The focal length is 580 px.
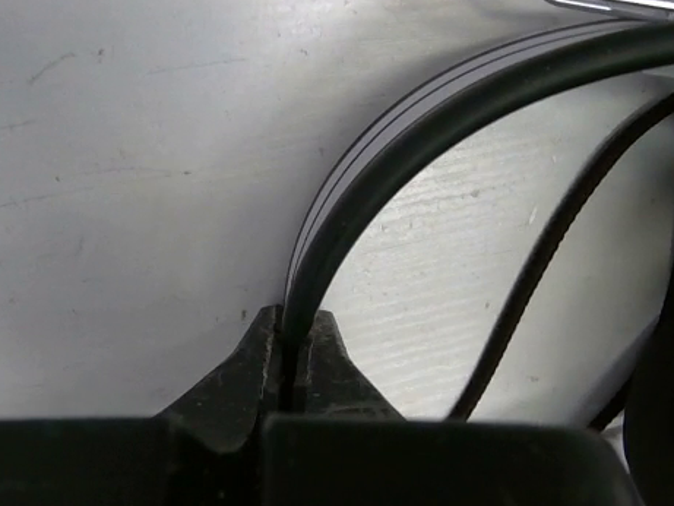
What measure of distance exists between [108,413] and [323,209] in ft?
0.255

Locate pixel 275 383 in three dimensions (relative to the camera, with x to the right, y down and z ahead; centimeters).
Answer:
(-1.0, 2.1, 9.4)

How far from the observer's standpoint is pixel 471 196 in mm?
150

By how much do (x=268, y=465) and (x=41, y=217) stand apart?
0.357 ft

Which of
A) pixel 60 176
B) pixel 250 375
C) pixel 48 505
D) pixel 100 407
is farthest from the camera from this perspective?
pixel 100 407

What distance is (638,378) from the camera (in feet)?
0.576

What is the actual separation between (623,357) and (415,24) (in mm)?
128

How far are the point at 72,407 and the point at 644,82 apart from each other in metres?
0.169

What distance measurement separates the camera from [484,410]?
0.180 metres

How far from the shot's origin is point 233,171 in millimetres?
131

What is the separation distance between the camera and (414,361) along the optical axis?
166mm

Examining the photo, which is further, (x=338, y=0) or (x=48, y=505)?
(x=338, y=0)

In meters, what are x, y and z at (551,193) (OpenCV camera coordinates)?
(0.058, -0.016, 0.156)

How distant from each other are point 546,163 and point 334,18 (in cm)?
6.8

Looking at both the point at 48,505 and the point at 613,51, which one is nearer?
the point at 48,505

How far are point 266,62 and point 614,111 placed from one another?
92 millimetres

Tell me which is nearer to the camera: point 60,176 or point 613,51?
point 613,51

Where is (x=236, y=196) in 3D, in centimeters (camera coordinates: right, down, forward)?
(-2.4, -1.3, 13.4)

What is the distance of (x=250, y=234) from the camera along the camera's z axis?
0.138m

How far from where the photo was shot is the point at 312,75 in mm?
127

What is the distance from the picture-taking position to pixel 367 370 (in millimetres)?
163

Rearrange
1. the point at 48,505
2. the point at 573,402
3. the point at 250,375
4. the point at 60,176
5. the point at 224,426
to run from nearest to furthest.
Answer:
1. the point at 48,505
2. the point at 224,426
3. the point at 250,375
4. the point at 60,176
5. the point at 573,402

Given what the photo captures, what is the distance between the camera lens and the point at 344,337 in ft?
0.511
